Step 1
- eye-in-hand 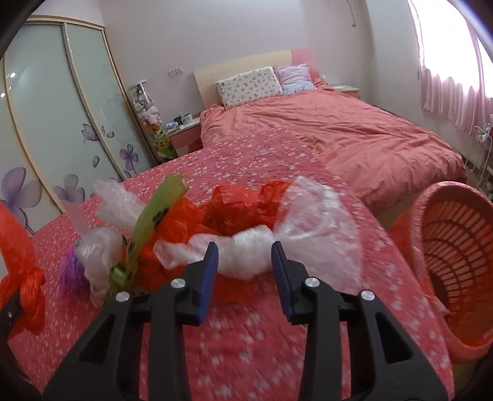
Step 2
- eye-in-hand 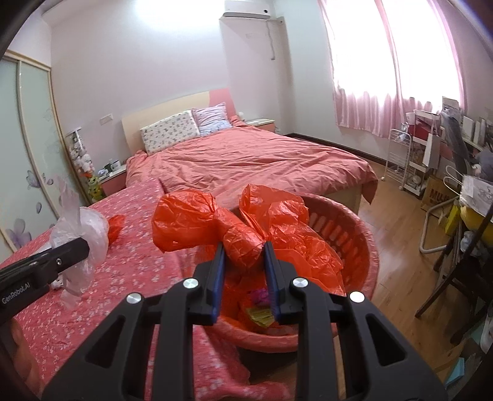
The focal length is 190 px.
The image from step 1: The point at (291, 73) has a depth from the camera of 1776 mm.
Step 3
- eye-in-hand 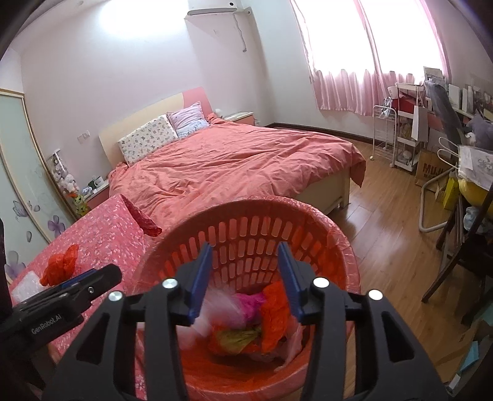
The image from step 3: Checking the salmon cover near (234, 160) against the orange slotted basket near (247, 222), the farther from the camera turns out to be the salmon cover.
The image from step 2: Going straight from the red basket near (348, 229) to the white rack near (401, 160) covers 2108 mm.
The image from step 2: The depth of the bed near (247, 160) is 1231 mm.
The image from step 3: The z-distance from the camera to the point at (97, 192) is 1626 mm.
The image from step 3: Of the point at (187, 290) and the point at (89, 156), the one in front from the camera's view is the point at (187, 290).
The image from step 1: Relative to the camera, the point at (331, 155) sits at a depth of 724 mm.
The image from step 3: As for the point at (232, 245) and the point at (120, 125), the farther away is the point at (120, 125).
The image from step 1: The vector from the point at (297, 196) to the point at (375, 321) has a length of 129 mm.
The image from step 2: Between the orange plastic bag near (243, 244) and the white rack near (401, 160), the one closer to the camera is the orange plastic bag.
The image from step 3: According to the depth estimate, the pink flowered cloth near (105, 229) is 322 mm from the camera.
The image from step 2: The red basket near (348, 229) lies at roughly 276 mm from the camera.
